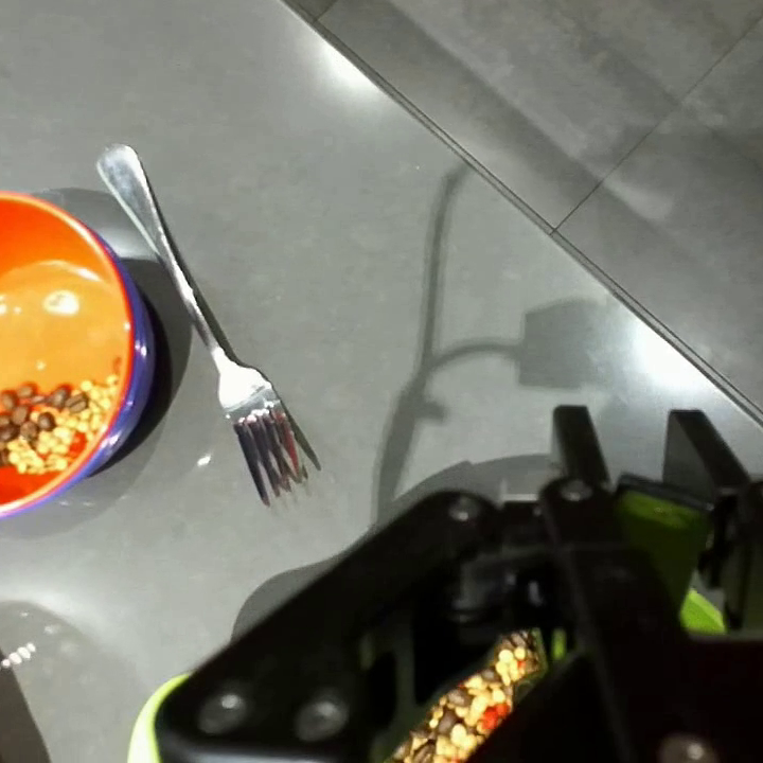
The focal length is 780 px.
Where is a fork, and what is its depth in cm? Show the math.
Location: (181, 280)
Edges: (123, 146), (293, 487)
Size in pixels = sqrt((293 - 123)**2 + (487 - 146)**2) = 381 px
True size ~ 19.3 cm
Distance = focal length * true size / size in pixels = 780 * 19.3 / 381 = 39.5 cm
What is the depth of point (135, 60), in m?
0.399
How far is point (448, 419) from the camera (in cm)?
35.2
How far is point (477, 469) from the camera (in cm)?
34.8
